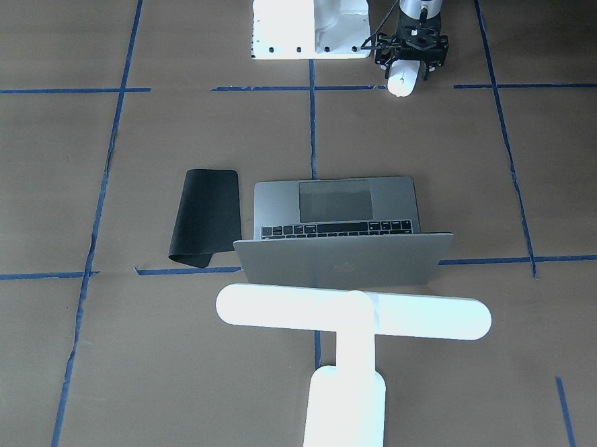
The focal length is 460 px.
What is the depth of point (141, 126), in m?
0.94
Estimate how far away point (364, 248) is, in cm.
65.5
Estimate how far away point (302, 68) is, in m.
1.02
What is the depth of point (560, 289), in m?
0.84
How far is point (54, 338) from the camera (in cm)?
77.1
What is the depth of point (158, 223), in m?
0.85
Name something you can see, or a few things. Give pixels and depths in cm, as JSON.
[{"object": "white desk lamp", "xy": [346, 403], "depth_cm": 42.2}]
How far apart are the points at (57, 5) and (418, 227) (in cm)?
96.6
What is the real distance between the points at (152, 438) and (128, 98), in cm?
65.4
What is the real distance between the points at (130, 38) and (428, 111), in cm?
67.4
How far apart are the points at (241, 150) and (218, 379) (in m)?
0.43
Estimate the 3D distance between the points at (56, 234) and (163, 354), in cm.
30.6
